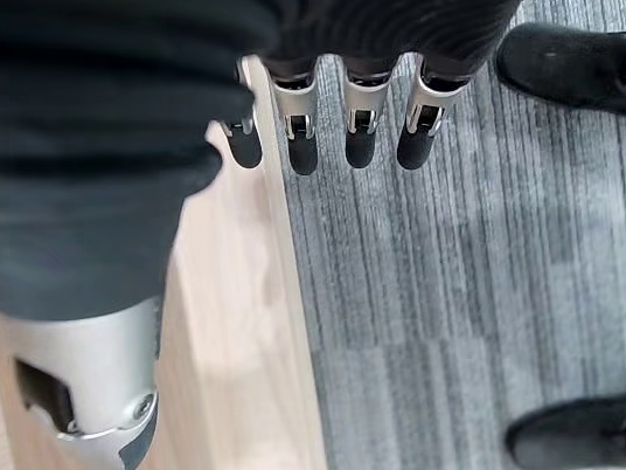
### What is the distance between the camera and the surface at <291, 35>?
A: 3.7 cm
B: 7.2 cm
B

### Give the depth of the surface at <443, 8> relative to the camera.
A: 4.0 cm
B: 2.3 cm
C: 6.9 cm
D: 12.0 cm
C

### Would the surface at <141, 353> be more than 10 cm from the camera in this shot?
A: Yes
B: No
B

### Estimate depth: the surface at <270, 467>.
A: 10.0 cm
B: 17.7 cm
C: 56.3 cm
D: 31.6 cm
D

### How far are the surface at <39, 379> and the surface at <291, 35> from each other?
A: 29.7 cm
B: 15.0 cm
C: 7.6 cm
C

